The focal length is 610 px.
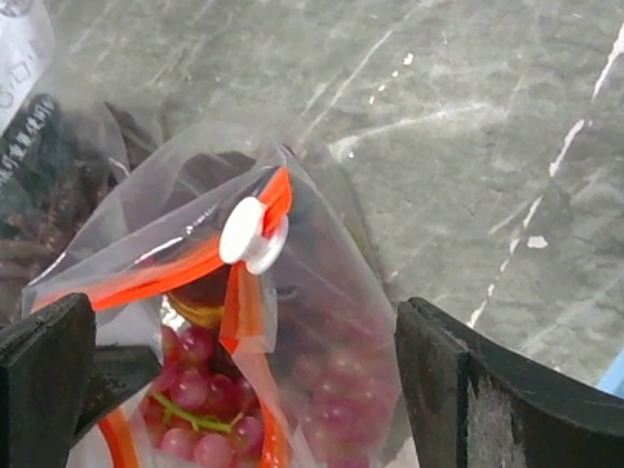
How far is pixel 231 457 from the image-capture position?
0.271 meters

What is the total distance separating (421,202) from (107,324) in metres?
0.191

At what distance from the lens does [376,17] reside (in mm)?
369

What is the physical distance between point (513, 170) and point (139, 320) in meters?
0.204

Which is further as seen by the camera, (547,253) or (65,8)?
(65,8)

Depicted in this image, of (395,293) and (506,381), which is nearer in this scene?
(506,381)

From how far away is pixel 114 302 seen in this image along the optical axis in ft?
0.540

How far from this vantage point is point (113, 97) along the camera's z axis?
1.524 feet

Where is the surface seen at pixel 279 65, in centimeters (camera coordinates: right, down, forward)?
(-2.1, -11.0, 39.6)

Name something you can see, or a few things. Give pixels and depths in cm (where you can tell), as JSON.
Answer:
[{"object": "white slider", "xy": [253, 234]}, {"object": "food", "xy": [210, 417], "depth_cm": 27.7}]

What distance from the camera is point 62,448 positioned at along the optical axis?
4.79 inches

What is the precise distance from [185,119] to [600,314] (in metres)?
0.286

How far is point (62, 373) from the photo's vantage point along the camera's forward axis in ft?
0.401

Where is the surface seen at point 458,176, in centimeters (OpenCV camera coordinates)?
(7.7, -3.0, 32.5)

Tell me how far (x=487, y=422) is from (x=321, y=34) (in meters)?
0.333

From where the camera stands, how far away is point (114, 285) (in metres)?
0.167

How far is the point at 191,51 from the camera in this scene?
43.5 centimetres
